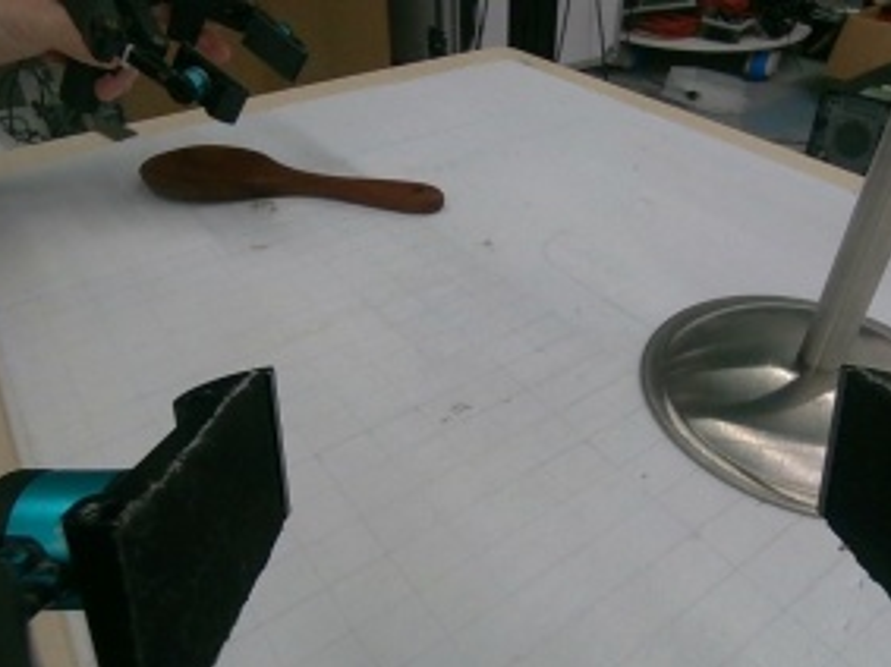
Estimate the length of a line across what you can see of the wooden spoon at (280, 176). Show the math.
Real size ≈ 20.5 cm
Edges: (143, 169), (432, 185)
Apparent size = √((432 − 143)² + (185 − 169)²) = 289 px
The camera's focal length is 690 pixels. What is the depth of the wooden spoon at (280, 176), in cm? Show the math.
Depth = focal length × real size ÷ apparent size = 690 × 20.5 ÷ 289 = 48.9 cm
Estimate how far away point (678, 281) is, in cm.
37.8
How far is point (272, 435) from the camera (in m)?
0.093
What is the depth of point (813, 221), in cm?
43.1
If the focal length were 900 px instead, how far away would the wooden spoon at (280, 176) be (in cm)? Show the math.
Depth = focal length × real size ÷ apparent size = 900 × 20.5 ÷ 289 = 63.8 cm
